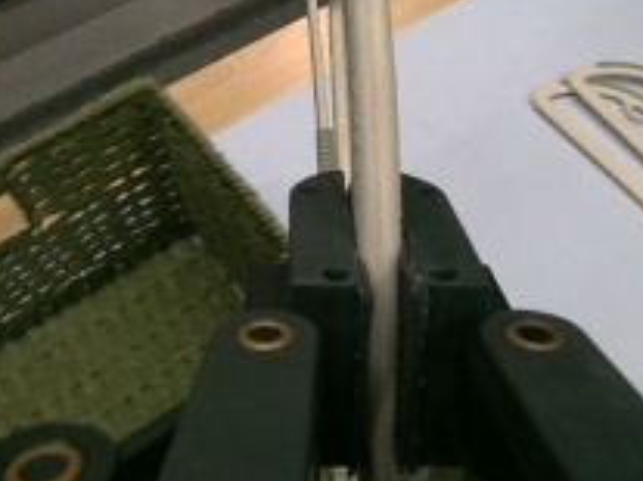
<question>How far is point (309,460) from me, looking through this camera?
A. 1.4 inches B. 2.2 inches C. 0.9 inches D. 3.5 inches</question>
<answer>B. 2.2 inches</answer>
<question>For the log: distance between point (312,144) and point (309,460)?
A. 11.1 inches B. 17.1 inches C. 7.2 inches D. 4.7 inches</question>
<answer>B. 17.1 inches</answer>
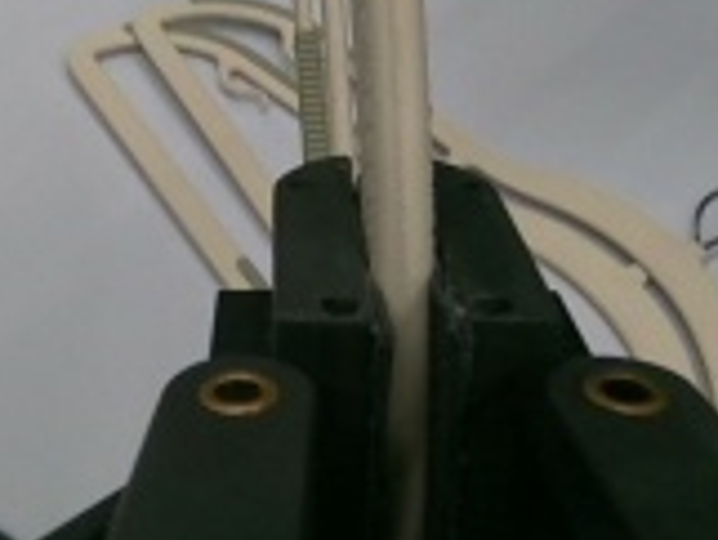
<question>How far is point (550,207) from me, looking through this camera?
A. 6.7 inches B. 14.6 inches</question>
<answer>B. 14.6 inches</answer>
<question>For the log: distance between point (11,390) and point (144,359)?
A. 2.9 inches B. 1.7 inches</question>
<answer>B. 1.7 inches</answer>
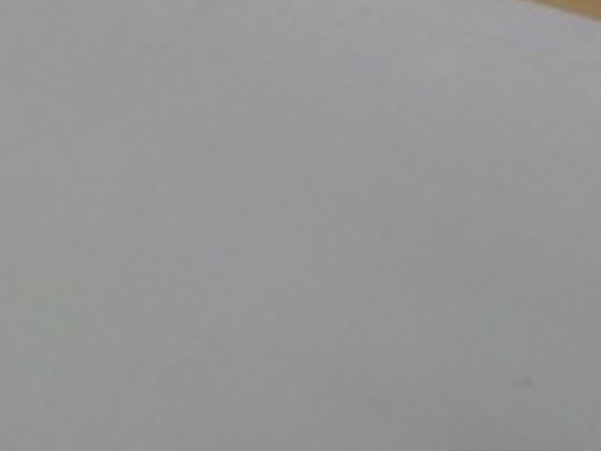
<question>How far is point (577,27) from me, looking through this camera?
A. 17.2 inches B. 8.6 inches</question>
<answer>A. 17.2 inches</answer>
<question>For the log: distance between point (173,431) and point (585,298)?
A. 5.3 inches B. 8.7 inches C. 1.9 inches D. 3.2 inches</question>
<answer>A. 5.3 inches</answer>
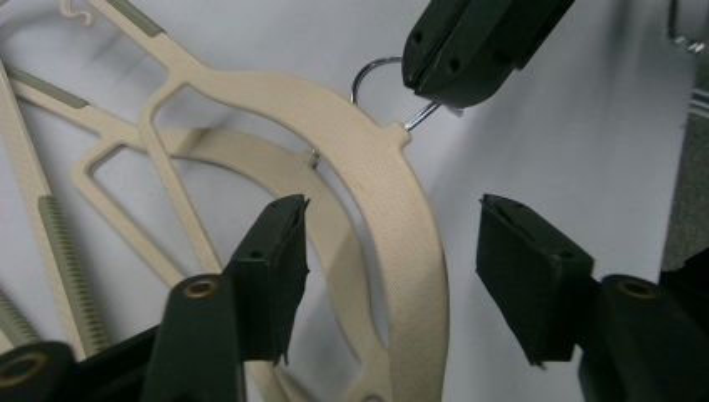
<question>How far is point (499,186) from me, looking through this camera?
A. 5.9 inches B. 1.0 inches C. 3.3 inches D. 1.8 inches</question>
<answer>A. 5.9 inches</answer>
<question>For the log: distance between point (40,126) and point (576,190)?
A. 9.5 inches B. 5.6 inches C. 3.4 inches D. 15.9 inches</question>
<answer>A. 9.5 inches</answer>
